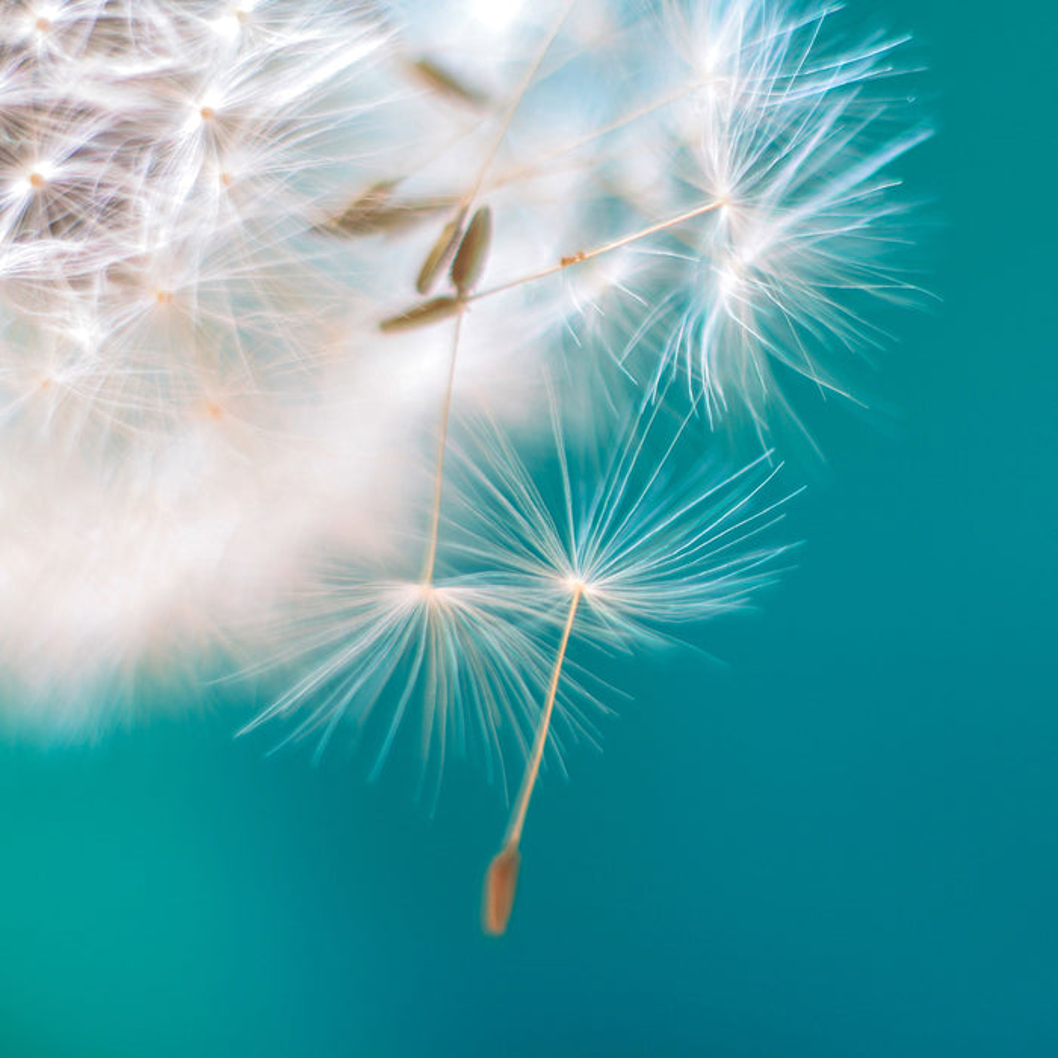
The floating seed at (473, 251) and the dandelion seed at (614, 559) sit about 0.4 inches from each other.
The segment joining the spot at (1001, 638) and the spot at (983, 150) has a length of 0.6 inches.
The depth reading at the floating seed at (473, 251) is 1.2 inches.
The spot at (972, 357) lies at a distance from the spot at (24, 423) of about 1.1 inches.
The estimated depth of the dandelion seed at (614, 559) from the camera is 1.2 inches.
